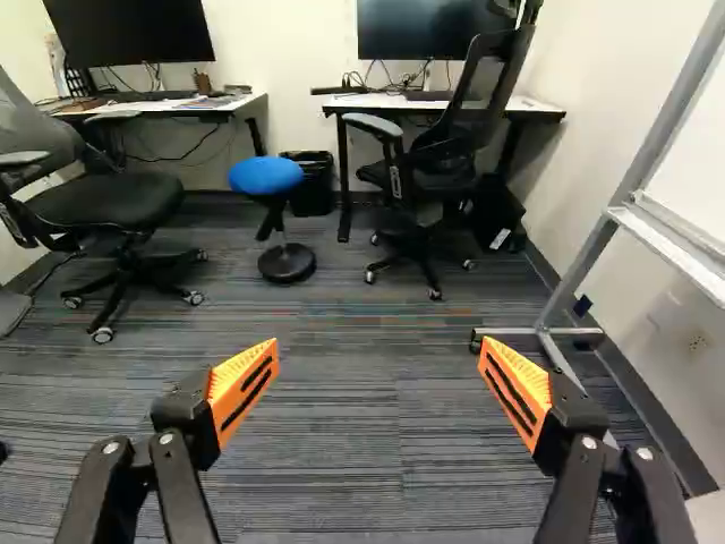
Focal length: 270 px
Of the blue stool @ 266,176 and the pale wall @ 300,56, which is a longer way from the camera? Answer in a sentence. Answer: Of the blue stool @ 266,176 and the pale wall @ 300,56, the one farther from the camera is the pale wall.
So how far away from us is point 454,220 in this picture in m? Answer in a sentence. Answer: From the viewpoint of this photo, point 454,220 is 2.03 m away.
Estimate the true distance between the pale wall @ 300,56 and the blue stool @ 266,176. Report lengths in m. Answer in a sentence. Answer: Measured in 3D, the distance from the pale wall @ 300,56 to the blue stool @ 266,176 is 1.04 m.
Which of point 503,312 and point 318,515 is the camera farther from? Answer in a sentence. Answer: Of the pair point 503,312 and point 318,515, the one farther out is point 503,312.
How far is point 424,504 from me, looking through this camera in m? Answer in a sentence. Answer: Seen from the camera, point 424,504 lies at a depth of 0.76 m.
